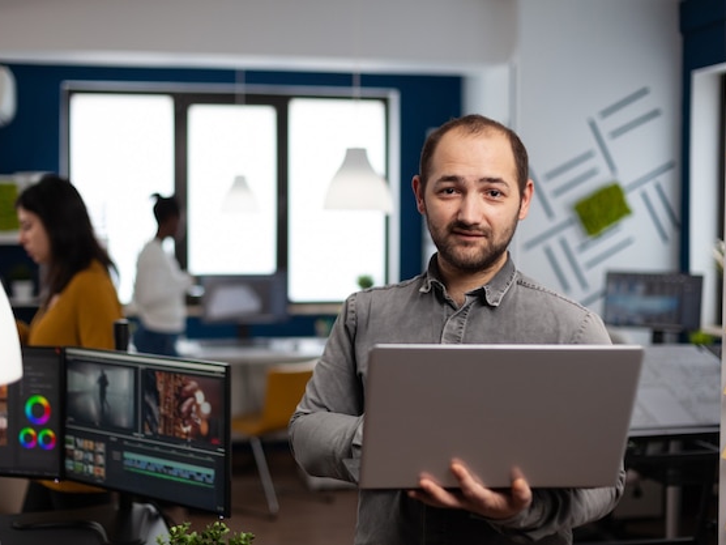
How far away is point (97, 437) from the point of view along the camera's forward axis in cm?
245

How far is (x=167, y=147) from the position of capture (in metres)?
7.46

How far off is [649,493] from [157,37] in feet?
12.0

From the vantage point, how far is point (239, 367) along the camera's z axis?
6525mm

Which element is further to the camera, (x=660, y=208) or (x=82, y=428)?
(x=660, y=208)

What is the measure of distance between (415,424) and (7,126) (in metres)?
6.26

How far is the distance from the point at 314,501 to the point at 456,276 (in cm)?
442

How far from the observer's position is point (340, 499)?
19.4ft

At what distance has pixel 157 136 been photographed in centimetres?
746

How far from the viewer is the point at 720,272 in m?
5.95

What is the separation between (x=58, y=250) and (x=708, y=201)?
450 cm

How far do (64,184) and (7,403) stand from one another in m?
0.83

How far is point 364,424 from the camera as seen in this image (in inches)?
55.8

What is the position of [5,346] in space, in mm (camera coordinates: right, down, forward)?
(-494, 103, 1455)

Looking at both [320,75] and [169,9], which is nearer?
[169,9]

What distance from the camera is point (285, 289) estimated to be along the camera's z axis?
6.86 m

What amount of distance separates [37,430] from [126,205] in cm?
504

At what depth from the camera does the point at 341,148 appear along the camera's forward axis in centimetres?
776

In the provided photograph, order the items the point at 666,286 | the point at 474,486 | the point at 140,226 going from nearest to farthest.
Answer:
the point at 474,486 < the point at 666,286 < the point at 140,226

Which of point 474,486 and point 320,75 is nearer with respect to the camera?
point 474,486

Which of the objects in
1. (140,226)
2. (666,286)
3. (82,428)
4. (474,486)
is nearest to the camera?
(474,486)

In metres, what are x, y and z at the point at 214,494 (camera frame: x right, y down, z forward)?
(-0.31, 0.47, 2.22)

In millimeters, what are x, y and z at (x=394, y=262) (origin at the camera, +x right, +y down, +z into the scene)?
(233, -76, 7711)
